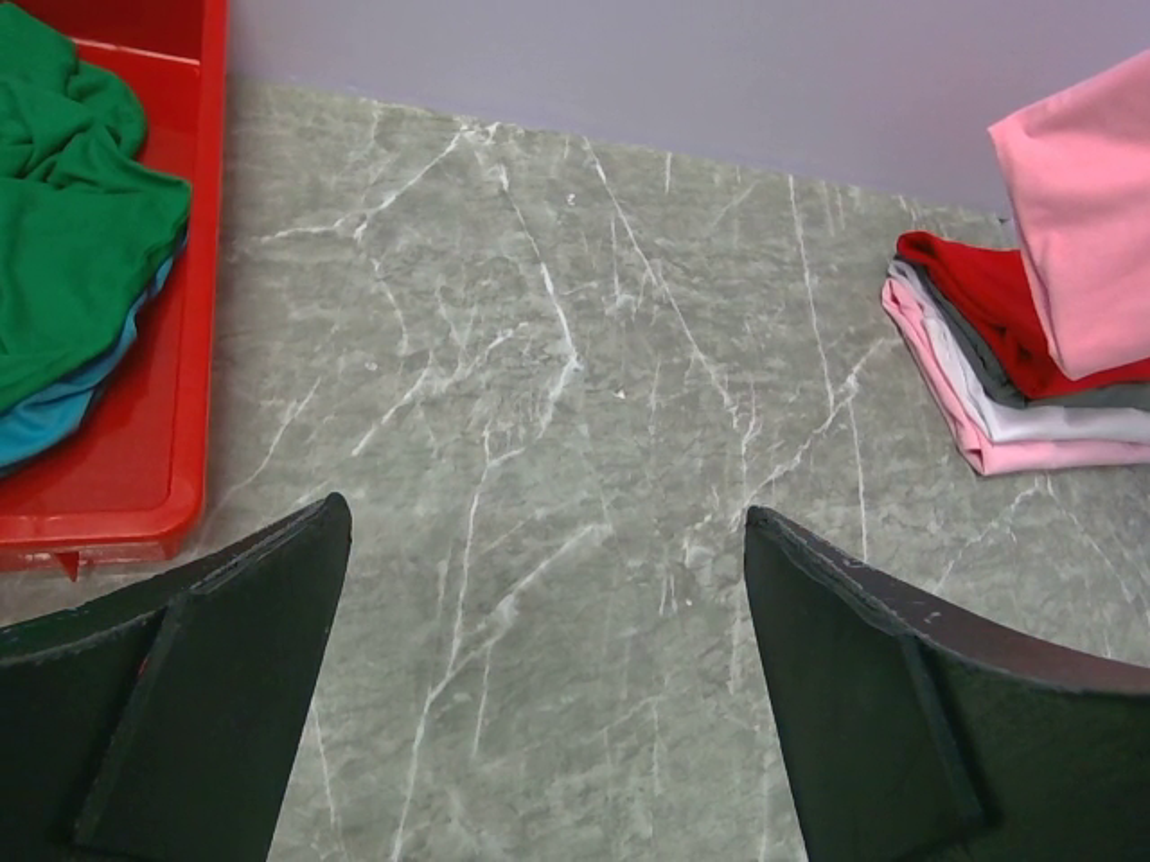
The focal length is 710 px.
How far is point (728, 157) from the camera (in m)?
0.725
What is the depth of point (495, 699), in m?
0.382
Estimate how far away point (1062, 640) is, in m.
0.551
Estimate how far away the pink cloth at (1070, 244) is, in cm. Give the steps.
True span ≈ 20.7 cm
Endpoints: (1070, 88), (1070, 378)
Span in pixels = 378 - 88 = 290 px
Distance from the camera = focal length * true span / span in pixels = 710 * 20.7 / 290 = 50.7 cm
